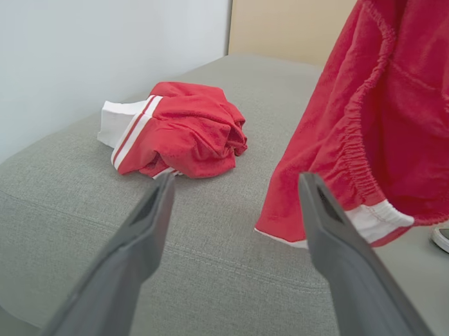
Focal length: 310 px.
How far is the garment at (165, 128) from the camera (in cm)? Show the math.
Physical size ≈ 17.9 cm
Endpoints: (102, 128), (242, 130)
Size in pixels = sqrt((242 - 102)^2 + (130 - 128)^2) = 140 px
Depth = focal length * physical size / size in pixels = 310 * 17.9 / 140 = 39.6 cm
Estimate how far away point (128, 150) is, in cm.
38.6
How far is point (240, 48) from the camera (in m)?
1.372
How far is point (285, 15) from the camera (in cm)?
127.2
